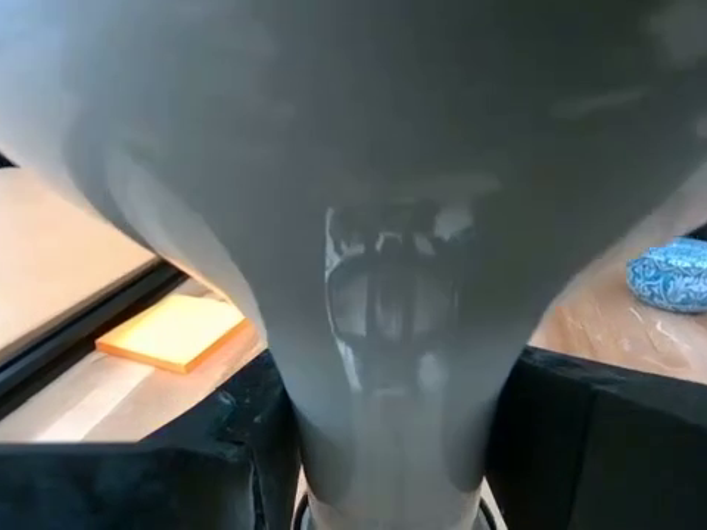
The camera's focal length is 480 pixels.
For the surface at <280, 168> and the surface at <161, 408>, which is farther from the camera?
A) the surface at <280, 168>
B) the surface at <161, 408>
B
What's the as-the-crow-flies distance from the surface at <315, 405> to the surface at <585, 432>?
A) 2 cm
B) 4 cm
B
What depth does the camera see the surface at <585, 432> at?
A) 7 cm
B) 10 cm
A
I need to know if the surface at <449, 172> is closer than 10 cm to the camera.
A) Yes
B) No
A
How far does the surface at <315, 405> lie from the point of view of this shot?
A) 8 cm
B) 13 cm
A
Camera-to-surface at <271, 498> range?
A) 9 cm
B) 6 cm
B
how far away is the surface at <610, 399> from the camera in this shot
A) 4 cm
B) 6 cm
C) 3 cm
D) 9 cm
B
